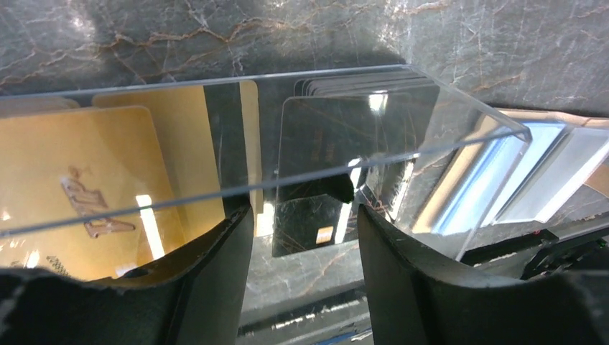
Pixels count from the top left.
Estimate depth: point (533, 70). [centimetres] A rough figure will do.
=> 18 cm.
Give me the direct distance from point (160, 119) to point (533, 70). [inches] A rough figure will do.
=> 8 in.
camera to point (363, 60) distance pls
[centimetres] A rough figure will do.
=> 13 cm.
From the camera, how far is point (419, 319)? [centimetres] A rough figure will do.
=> 7 cm.
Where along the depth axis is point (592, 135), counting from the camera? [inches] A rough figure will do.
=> 9 in.
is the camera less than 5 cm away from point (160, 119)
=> No.
